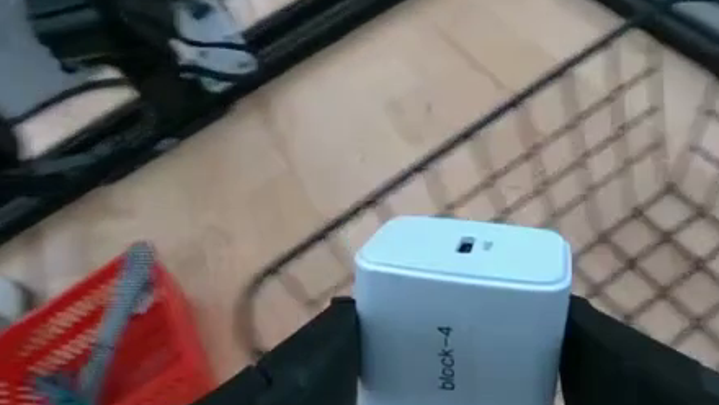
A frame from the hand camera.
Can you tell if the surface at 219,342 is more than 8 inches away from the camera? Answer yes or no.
Yes
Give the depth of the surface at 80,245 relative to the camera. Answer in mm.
492 millimeters
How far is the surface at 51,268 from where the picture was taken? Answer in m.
0.49 meters
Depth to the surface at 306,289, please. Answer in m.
0.38 meters
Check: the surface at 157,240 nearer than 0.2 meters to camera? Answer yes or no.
No
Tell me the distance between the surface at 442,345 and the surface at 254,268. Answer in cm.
34 centimeters
